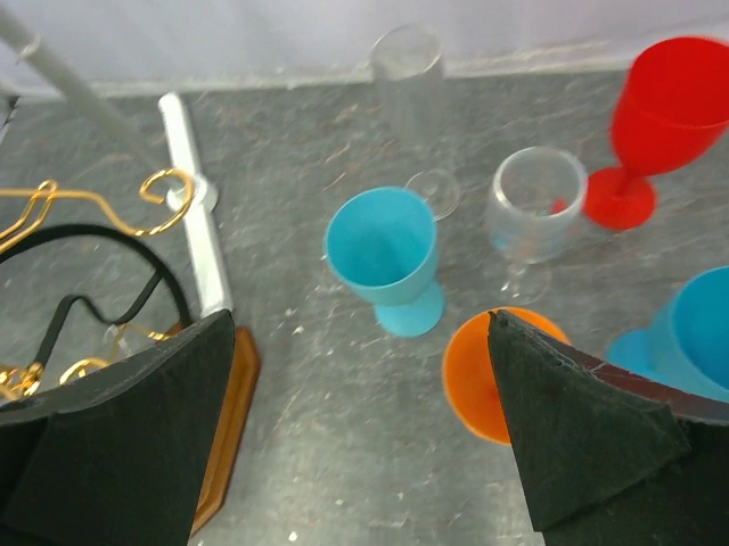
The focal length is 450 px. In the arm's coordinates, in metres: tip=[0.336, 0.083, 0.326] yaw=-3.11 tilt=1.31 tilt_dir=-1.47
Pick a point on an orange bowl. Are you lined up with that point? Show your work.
Orange bowl: at (469, 381)
Where the gripper would land, going straight down: (438, 418)
Error right in the picture ≈ 0.034 m
Error up in the picture ≈ 0.008 m
Picture right, in the arm's axes = (cos(yaw), sin(yaw)) = (cos(-3.11), sin(-3.11)) = (-1.000, -0.032)
Picture up, in the arm's axes = (-sin(yaw), cos(yaw)) = (0.032, -1.000)
Move = error right * picture right + error up * picture up = 0.034 * (-1.000, -0.032) + 0.008 * (0.032, -1.000) = (-0.034, -0.009) m
Target = tip + move = (0.336, 0.083) + (-0.034, -0.009) = (0.302, 0.074) m
Distance to move = sqrt((-0.034)^2 + (-0.009)^2) = 0.035 m
Lined up (within 0.02 m)? 0.035 >= 0.02, so no
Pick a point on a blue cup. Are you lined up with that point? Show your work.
Blue cup: at (381, 239)
Where the gripper would land, going straight down: (438, 418)
Error right in the picture ≈ -0.031 m
Error up in the picture ≈ 0.141 m
Picture right, in the arm's axes = (cos(yaw), sin(yaw)) = (cos(-3.11), sin(-3.11)) = (-1.000, -0.032)
Picture up, in the arm's axes = (-sin(yaw), cos(yaw)) = (0.032, -1.000)
Move = error right * picture right + error up * picture up = -0.031 * (-1.000, -0.032) + 0.141 * (0.032, -1.000) = (0.036, -0.140) m
Target = tip + move = (0.336, 0.083) + (0.036, -0.140) = (0.372, -0.057) m
Distance to move = sqrt(0.036^2 + (-0.140)^2) = 0.145 m
Lined up (within 0.02 m)? 0.145 >= 0.02, so no
